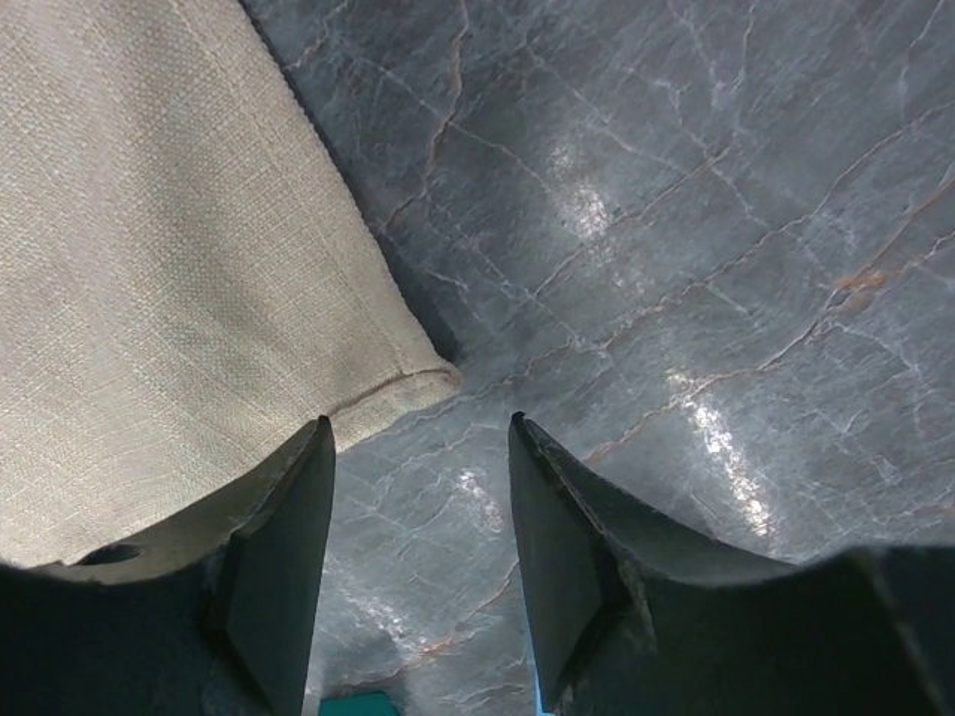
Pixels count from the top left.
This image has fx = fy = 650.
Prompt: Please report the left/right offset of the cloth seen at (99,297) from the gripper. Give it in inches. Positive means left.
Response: 2.8

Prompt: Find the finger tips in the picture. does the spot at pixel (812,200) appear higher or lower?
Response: higher

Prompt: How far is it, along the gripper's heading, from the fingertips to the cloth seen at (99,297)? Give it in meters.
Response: 0.018

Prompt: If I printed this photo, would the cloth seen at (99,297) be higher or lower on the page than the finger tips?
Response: higher

